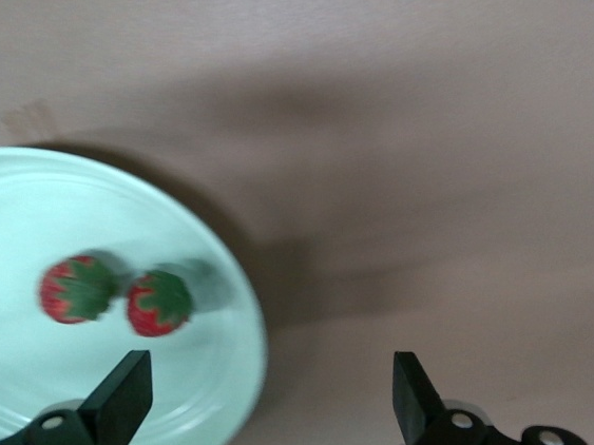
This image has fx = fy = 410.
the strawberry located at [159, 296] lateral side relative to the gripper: Left.
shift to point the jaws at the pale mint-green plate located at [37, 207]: Left by 4 inches, up by 2 inches.
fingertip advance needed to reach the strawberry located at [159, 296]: 1 inch.
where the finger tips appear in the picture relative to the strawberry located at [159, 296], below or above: Below.
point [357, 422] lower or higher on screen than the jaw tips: Lower.
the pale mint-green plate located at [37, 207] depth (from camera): 8 inches.
